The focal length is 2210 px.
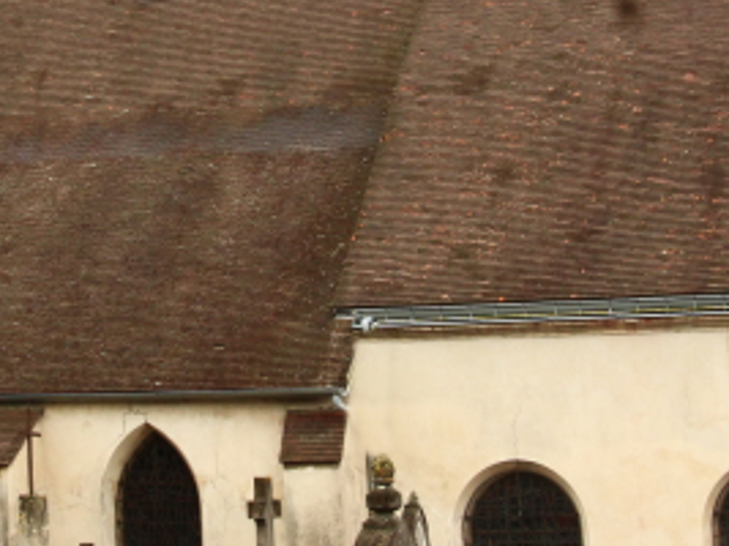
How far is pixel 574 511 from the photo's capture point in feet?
76.8

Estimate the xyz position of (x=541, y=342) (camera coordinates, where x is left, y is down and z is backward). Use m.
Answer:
(-1.85, 0.72, -23.32)

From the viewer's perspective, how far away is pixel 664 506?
23005 mm

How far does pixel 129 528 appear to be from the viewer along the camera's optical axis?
974 inches

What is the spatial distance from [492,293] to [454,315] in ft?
1.52

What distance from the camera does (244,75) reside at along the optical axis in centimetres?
2785

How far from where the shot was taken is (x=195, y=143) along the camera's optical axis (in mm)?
27160

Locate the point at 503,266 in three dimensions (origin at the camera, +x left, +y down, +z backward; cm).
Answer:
(-147, -8, -2367)

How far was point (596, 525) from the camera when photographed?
2316cm

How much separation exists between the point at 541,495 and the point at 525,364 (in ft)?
4.62

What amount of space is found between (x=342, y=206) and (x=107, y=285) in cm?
286

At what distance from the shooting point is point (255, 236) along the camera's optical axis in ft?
83.6

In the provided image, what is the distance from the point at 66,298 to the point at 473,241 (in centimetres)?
482

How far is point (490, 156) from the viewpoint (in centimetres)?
2498

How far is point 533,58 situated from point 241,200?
383 centimetres

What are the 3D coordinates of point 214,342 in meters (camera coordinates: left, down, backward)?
(1.65, 0.76, -24.21)

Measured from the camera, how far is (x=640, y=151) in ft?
80.9

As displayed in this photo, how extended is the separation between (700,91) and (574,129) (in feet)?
4.92
